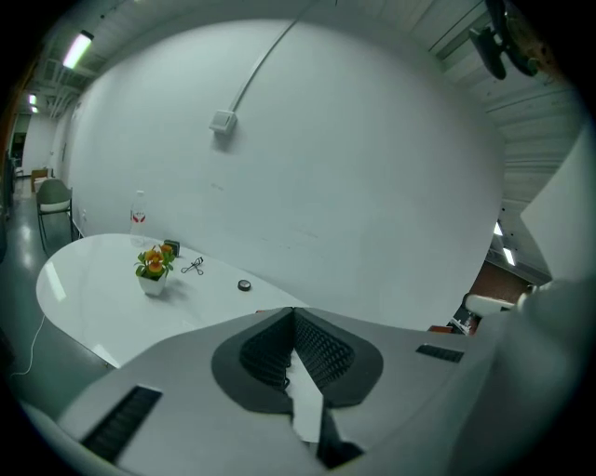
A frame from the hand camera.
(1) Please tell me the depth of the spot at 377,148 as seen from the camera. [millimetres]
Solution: 471 mm
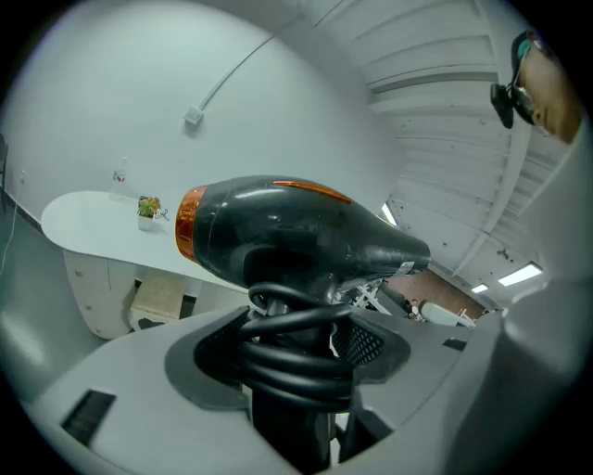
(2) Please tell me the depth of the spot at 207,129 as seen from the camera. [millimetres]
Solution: 612 mm
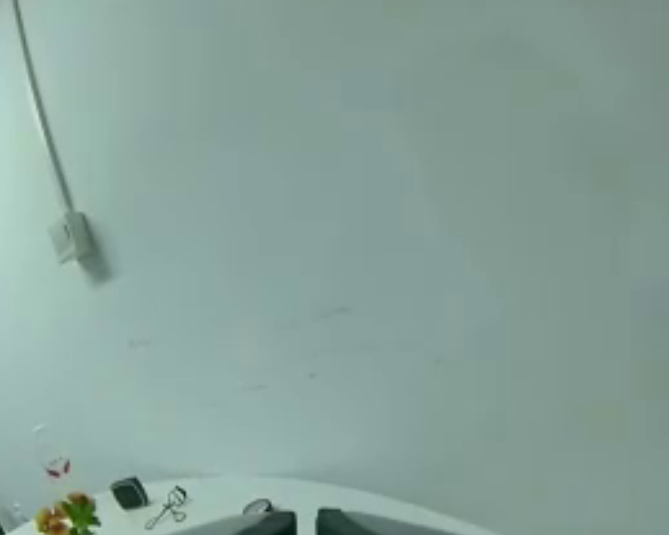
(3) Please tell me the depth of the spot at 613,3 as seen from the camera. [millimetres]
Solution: 362 mm
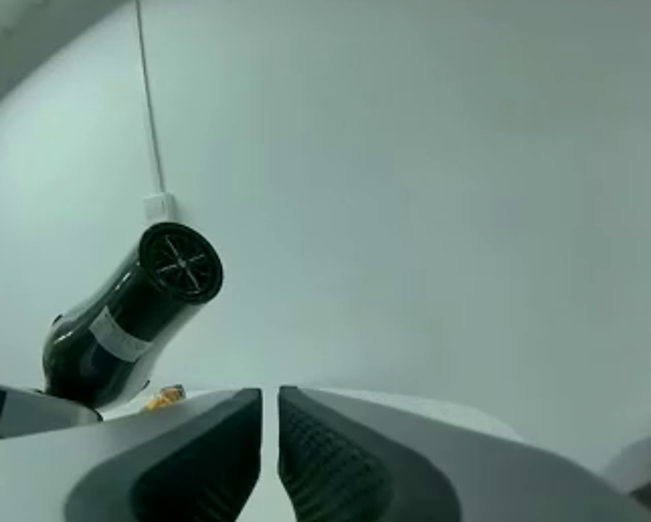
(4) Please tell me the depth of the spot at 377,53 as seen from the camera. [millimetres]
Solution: 729 mm
